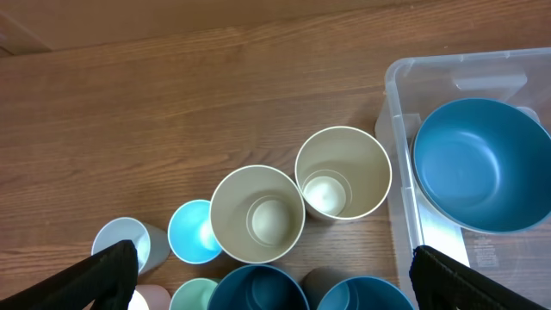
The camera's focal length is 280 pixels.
### tool tip to the container at x=504, y=76, in tool frame
Report lengths in mm. Just the number. Count right and down and forward as positive.
[284, -10, 284]

### Lateral offset direction of the blue bowl at x=195, y=248 relative to the TCP: left or right?
left

### How far forward until the jaws are level with the blue bowl at x=195, y=248 in mm? Just the number.
207

